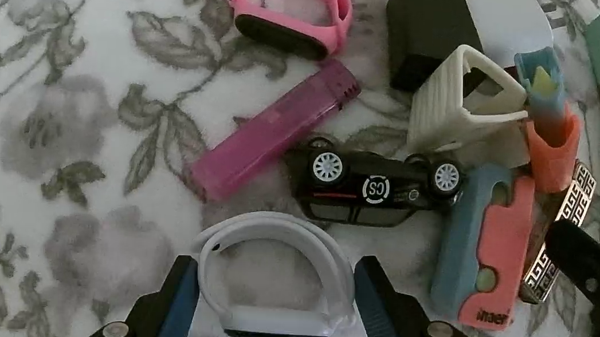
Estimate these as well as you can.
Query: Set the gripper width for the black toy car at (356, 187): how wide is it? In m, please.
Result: ~0.026 m
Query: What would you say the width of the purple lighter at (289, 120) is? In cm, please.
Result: ~1.9 cm
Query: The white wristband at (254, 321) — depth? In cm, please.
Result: ~11.7 cm
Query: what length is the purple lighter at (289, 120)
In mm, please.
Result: ~81 mm
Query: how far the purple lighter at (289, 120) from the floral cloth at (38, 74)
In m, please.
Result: ~0.141 m
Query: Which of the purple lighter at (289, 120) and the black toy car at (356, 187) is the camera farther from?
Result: the purple lighter
